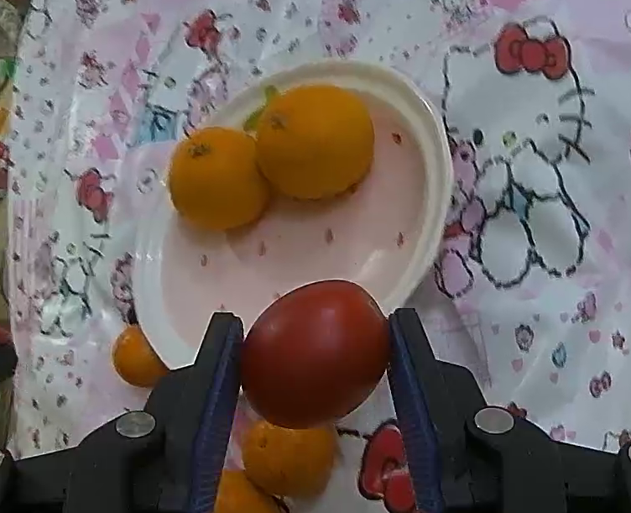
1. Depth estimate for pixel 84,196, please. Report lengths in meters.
0.376
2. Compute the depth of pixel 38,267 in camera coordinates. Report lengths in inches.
15.5
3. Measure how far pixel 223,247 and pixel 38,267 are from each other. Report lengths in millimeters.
197
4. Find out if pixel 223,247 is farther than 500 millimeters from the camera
No
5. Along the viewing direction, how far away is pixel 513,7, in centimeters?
24.0
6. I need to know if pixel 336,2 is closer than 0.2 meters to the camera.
No
